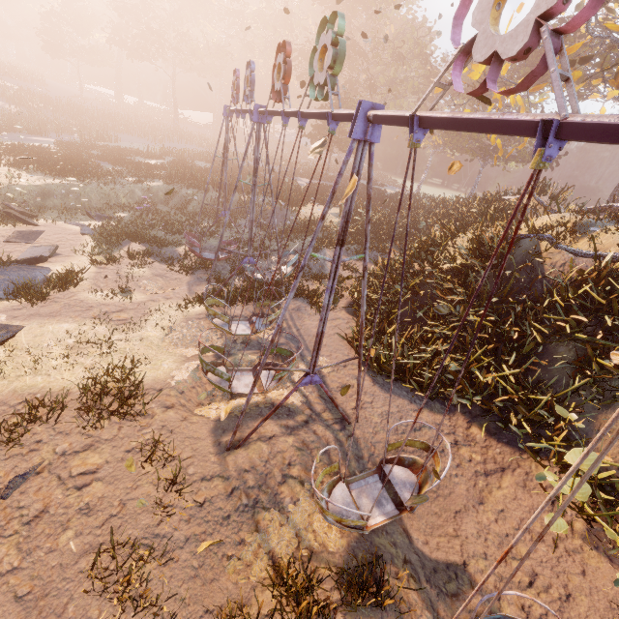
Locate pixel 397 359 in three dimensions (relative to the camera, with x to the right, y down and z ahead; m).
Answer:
(2.74, 1.54, 9.57)

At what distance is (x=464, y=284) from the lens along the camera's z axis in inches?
394

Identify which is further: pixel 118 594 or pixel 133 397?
pixel 133 397

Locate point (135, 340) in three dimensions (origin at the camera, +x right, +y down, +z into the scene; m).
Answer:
(-4.84, 0.88, 8.63)

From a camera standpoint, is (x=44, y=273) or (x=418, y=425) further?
(x=44, y=273)

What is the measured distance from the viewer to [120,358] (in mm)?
7891

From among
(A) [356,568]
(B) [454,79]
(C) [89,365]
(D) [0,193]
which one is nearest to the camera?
(B) [454,79]

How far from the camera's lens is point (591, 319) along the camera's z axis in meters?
7.74

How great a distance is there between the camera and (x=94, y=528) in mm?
4789

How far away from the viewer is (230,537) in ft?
17.5

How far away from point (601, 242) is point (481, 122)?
37.3 feet

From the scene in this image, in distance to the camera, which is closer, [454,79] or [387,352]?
[454,79]

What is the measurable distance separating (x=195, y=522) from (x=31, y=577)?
2.12m

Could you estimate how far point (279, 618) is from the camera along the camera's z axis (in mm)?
4500

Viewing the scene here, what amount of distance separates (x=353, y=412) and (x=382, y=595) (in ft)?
11.7

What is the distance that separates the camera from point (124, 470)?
561cm

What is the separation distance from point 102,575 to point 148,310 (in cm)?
716

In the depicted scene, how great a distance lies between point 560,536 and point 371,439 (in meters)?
3.84

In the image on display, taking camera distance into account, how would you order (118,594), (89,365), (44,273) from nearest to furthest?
(118,594), (89,365), (44,273)

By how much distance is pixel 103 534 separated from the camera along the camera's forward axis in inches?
187

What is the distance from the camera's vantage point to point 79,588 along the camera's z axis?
4188 mm

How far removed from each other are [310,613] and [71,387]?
6.51m

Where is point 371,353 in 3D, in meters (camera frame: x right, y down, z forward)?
(1.59, 1.12, 7.88)
